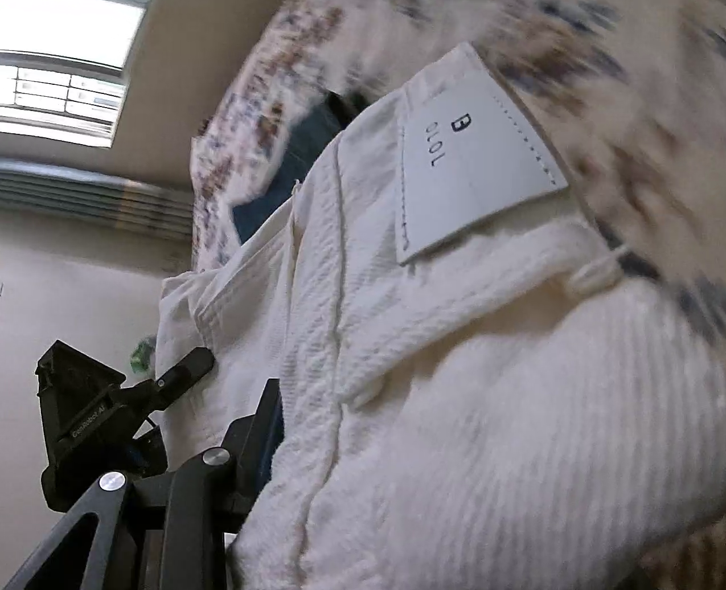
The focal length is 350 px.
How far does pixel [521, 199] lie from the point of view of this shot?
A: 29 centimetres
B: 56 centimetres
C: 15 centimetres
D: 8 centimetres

D

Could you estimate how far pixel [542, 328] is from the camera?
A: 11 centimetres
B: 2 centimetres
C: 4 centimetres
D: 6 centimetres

D

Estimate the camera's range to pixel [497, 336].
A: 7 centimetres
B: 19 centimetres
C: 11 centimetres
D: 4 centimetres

A

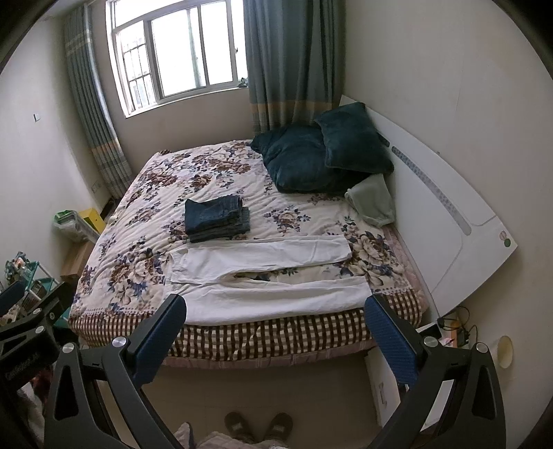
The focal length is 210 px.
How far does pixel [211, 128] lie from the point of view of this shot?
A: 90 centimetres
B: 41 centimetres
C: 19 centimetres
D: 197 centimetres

D

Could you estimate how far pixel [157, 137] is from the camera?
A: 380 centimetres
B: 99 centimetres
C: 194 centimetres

C

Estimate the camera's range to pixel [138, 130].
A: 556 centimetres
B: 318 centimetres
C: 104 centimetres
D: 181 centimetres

D

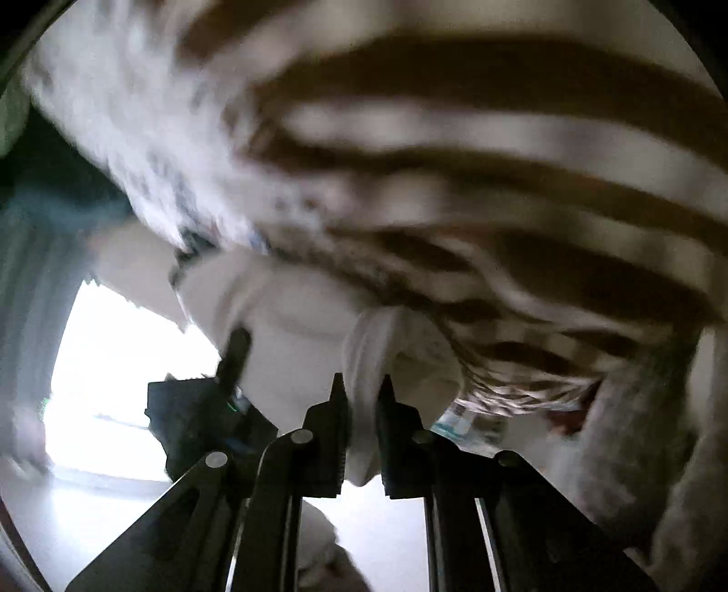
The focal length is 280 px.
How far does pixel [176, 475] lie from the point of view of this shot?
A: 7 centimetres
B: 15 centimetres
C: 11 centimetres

B

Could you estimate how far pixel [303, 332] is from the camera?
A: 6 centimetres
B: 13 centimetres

B

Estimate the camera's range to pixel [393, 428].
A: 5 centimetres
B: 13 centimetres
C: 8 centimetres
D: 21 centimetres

C

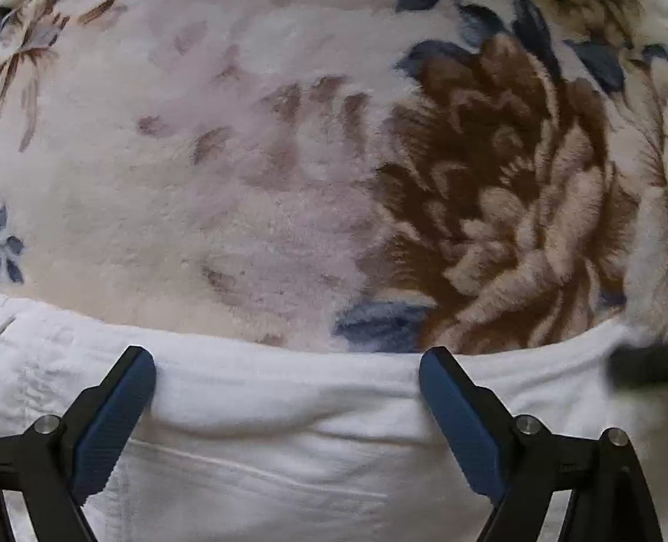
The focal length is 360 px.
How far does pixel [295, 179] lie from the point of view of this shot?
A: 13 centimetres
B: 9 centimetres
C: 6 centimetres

A

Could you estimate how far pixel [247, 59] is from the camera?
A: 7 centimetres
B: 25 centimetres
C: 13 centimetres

C

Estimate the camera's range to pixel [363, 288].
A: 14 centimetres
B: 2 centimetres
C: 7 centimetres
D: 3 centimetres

A

